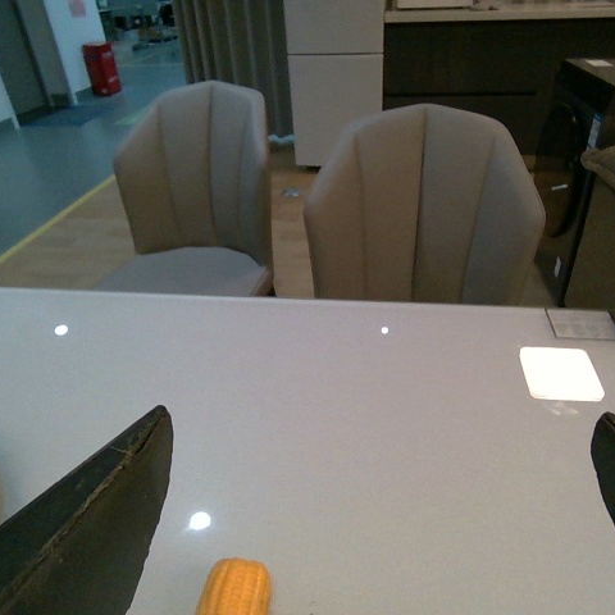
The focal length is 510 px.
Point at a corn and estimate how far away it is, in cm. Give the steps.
Position in the image: (238, 583)
Endpoints: (205, 586), (270, 586)
Span in pixels = 270 - 205 = 65 px
True span ~ 4.9 cm
Depth = focal length * true span / span in pixels = 510 * 4.9 / 65 = 38.4 cm
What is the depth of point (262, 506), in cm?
49.2
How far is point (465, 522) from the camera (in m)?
0.48
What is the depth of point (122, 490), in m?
0.08
